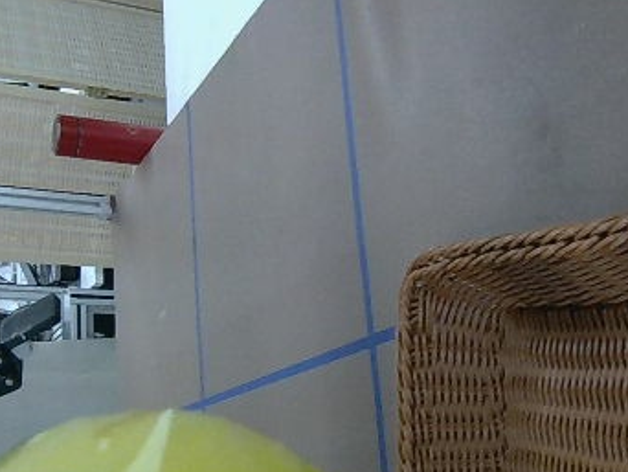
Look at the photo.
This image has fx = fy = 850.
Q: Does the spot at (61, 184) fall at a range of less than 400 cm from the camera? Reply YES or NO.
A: YES.
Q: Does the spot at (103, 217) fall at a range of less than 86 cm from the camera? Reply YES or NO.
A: NO.
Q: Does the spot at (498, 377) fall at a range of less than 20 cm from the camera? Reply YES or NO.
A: NO.
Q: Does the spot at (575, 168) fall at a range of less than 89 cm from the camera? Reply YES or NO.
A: YES.
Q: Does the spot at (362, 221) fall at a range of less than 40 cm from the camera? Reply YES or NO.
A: NO.
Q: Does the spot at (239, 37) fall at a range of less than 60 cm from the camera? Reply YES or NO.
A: NO.
